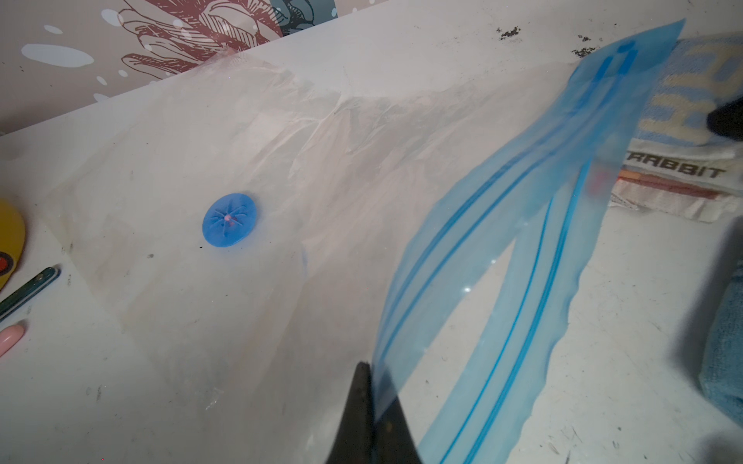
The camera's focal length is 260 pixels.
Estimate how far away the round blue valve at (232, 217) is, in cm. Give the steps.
True size ~ 5.6 cm
Opposite edges: (204, 236), (254, 203)
Size in the image = sqrt((254 - 204)**2 + (236 - 203)**2) = 60 px
Depth = focal length * true size / size in the image = 260 * 5.6 / 60 = 24.3 cm
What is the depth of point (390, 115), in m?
0.29
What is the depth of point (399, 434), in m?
0.07
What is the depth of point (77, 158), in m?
0.33
